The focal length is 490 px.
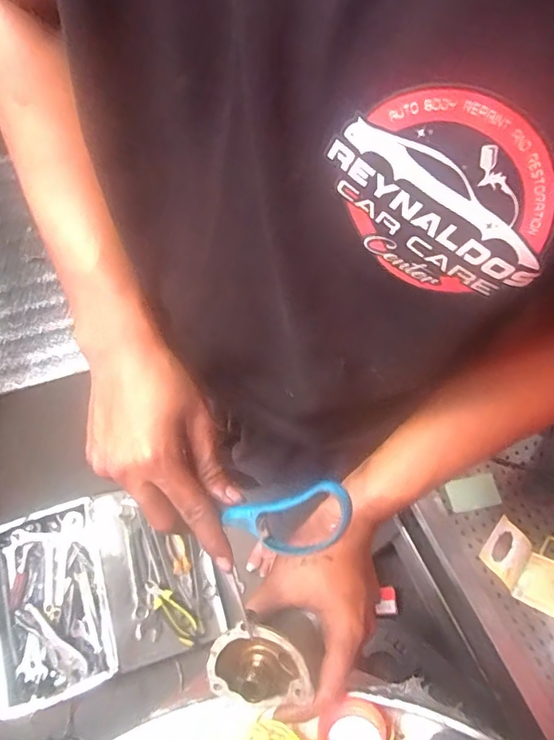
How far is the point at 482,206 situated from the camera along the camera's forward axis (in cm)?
16.4

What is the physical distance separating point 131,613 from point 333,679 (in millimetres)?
894

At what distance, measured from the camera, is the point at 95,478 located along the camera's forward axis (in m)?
1.29

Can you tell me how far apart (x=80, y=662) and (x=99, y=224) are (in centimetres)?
107.1

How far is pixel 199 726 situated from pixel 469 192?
0.38 metres

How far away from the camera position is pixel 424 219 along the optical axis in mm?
178

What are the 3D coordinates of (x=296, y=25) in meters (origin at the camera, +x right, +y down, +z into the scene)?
(0.006, -0.108, 0.158)

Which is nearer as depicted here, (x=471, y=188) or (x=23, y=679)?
(x=471, y=188)

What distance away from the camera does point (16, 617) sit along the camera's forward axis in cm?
108.9

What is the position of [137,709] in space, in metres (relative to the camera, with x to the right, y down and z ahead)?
(-0.305, 0.740, 1.037)

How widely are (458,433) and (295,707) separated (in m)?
0.22

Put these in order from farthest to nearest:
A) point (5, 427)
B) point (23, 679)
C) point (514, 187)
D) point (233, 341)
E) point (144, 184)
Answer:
point (5, 427), point (23, 679), point (233, 341), point (144, 184), point (514, 187)

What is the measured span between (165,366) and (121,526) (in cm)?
96.9

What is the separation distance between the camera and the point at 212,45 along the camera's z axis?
19.9 cm

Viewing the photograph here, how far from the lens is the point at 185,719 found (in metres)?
0.34

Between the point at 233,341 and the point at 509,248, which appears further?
the point at 233,341

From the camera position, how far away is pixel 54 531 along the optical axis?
1.17 meters

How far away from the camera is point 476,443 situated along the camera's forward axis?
339 mm

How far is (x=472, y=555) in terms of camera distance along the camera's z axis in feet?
2.01

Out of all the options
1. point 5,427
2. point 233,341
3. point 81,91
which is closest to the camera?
point 81,91

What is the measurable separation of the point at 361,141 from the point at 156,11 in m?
0.10

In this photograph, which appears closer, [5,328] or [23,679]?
[23,679]

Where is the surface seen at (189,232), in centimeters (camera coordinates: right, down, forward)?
(-4.9, -7.8, 28.2)
